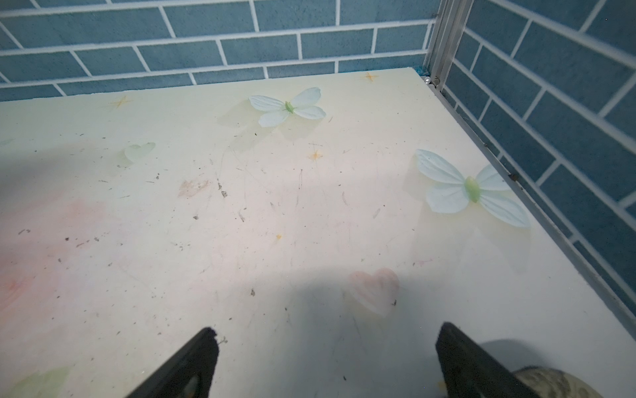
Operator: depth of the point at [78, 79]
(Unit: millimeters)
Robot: 369 mm
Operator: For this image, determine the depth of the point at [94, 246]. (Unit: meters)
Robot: 0.187 m
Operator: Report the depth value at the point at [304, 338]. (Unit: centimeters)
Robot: 14.4 cm
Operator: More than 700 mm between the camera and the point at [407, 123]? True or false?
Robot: false
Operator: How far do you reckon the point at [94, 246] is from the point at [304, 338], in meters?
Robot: 0.191 m
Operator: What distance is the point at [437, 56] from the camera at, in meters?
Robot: 0.381 m
